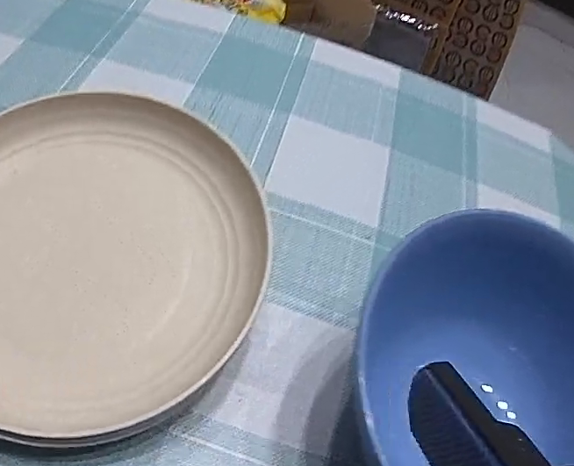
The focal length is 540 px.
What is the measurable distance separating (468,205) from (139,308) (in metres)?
0.239

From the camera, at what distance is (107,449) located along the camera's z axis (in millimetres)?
229

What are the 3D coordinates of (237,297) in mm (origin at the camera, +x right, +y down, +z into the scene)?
(-23, 31, 256)

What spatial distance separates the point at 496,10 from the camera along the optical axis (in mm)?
948

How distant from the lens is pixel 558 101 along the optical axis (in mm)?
1339

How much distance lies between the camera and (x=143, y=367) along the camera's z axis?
241 millimetres

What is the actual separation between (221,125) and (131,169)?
9.2cm

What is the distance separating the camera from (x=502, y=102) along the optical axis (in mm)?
1252

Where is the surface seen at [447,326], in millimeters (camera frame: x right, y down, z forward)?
(88, 50, 281)

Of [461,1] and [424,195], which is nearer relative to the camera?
[424,195]

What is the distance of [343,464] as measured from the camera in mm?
252

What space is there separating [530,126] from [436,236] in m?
0.274

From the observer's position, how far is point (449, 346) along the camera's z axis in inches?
11.15

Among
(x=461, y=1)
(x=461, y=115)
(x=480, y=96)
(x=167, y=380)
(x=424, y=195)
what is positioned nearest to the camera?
(x=167, y=380)

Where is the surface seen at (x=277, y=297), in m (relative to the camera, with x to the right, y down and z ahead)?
(-0.005, 0.036, 0.299)

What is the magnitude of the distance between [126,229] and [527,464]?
0.242 m

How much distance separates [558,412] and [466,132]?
0.783 ft

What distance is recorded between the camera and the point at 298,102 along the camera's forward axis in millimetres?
396

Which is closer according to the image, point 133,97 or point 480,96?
point 133,97

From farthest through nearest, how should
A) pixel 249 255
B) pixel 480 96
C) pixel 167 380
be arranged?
pixel 480 96 → pixel 249 255 → pixel 167 380

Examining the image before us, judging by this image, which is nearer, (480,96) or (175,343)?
(175,343)

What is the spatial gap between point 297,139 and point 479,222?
162mm

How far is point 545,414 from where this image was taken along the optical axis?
262 mm
